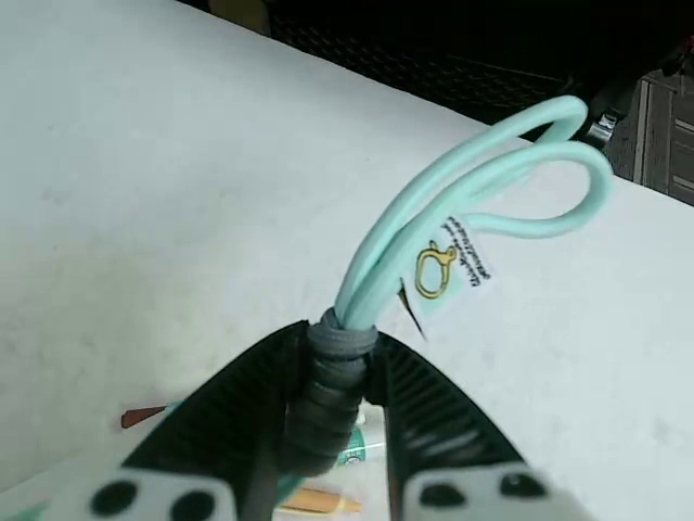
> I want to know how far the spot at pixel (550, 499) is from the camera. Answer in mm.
76 millimetres.
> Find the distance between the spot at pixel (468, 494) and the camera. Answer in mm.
78 millimetres.
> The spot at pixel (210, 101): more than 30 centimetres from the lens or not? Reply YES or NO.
YES.
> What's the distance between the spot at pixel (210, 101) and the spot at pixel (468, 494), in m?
0.38 metres.
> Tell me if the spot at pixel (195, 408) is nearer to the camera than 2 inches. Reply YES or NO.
NO.
